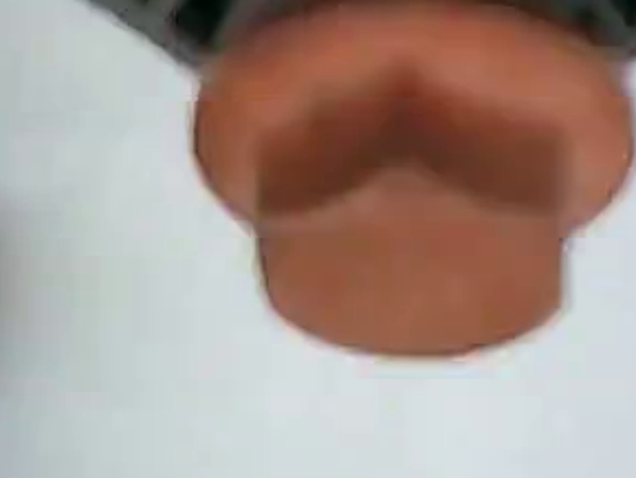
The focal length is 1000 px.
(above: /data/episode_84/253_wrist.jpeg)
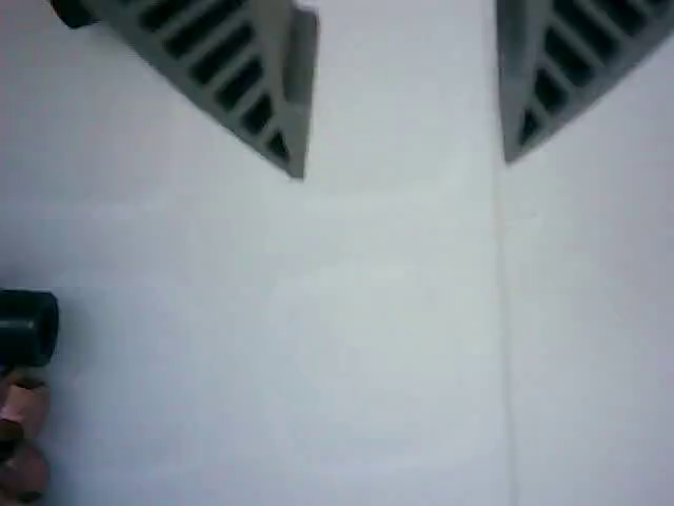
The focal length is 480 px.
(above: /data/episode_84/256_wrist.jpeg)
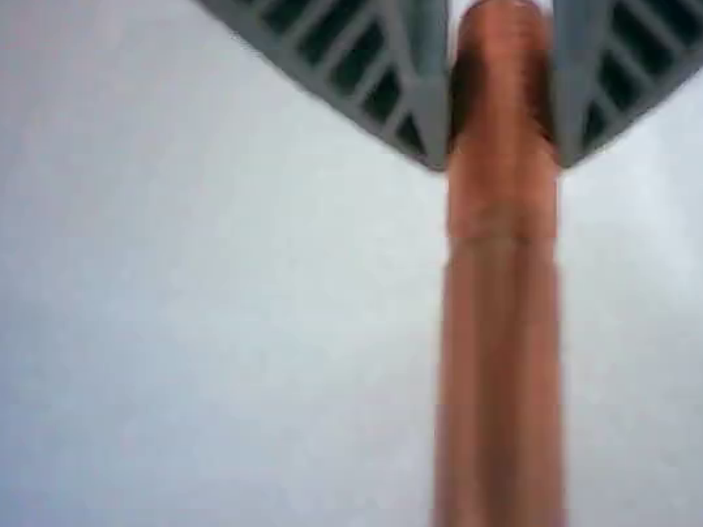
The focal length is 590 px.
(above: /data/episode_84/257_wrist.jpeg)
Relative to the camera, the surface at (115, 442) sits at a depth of 21 centimetres.
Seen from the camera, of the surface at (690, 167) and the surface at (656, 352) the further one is the surface at (656, 352).
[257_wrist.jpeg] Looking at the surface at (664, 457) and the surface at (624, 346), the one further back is the surface at (664, 457).
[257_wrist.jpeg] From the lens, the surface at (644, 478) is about 22 centimetres away.
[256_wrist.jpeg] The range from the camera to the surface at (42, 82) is 23 centimetres.
